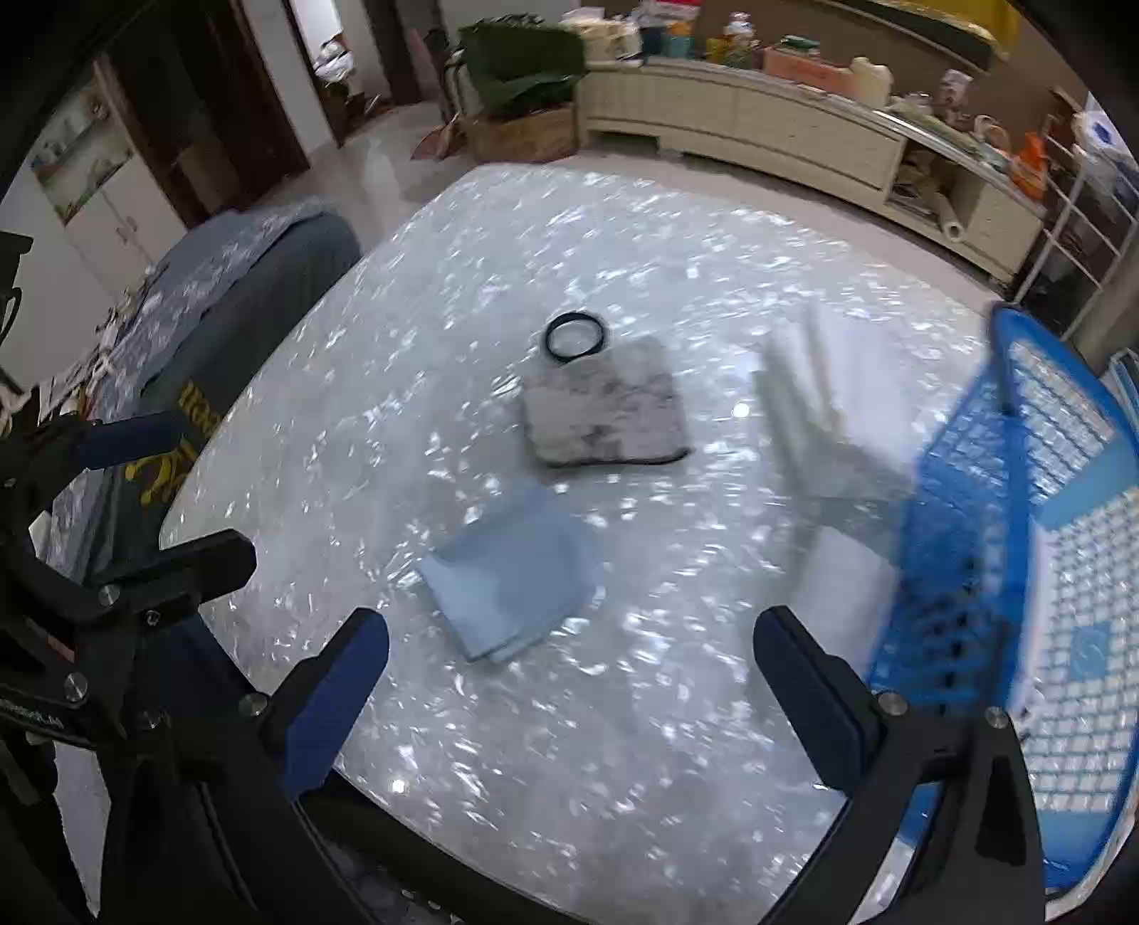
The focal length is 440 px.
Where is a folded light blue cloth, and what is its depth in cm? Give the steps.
Location: (508, 568)
Endpoints: (445, 620), (584, 521)
Apparent span = sqrt((584 - 445)**2 + (620 - 521)**2) = 171 px
True span ~ 9.2 cm
Depth = focal length * true span / apparent span = 440 * 9.2 / 171 = 23.7 cm
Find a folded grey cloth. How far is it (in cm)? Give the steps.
Location: (604, 407)
Endpoints: (527, 426), (677, 395)
Apparent span = sqrt((677 - 527)**2 + (426 - 395)**2) = 153 px
True span ~ 9.1 cm
Depth = focal length * true span / apparent span = 440 * 9.1 / 153 = 26.2 cm
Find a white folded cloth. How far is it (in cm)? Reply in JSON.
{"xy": [831, 407], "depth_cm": 20.0}
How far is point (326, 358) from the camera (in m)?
0.31
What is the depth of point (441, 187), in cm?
127.5
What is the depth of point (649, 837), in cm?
15.9
